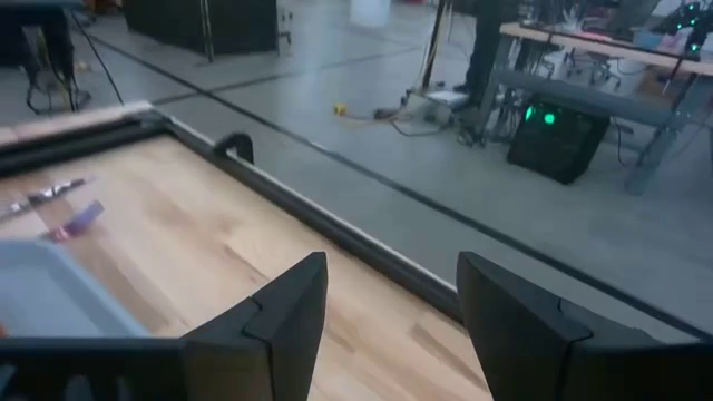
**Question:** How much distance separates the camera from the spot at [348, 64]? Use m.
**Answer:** Depth: 4.479 m.

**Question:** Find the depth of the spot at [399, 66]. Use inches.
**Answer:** It's 178.8 in away.

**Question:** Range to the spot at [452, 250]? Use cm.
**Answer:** I'd estimate 184.3 cm.

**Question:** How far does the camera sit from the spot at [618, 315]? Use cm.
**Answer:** 159.0 cm or so.

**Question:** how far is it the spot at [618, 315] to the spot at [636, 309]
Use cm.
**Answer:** Around 12.3 cm, point to point.

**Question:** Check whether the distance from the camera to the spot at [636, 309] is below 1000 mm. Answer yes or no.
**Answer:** No.

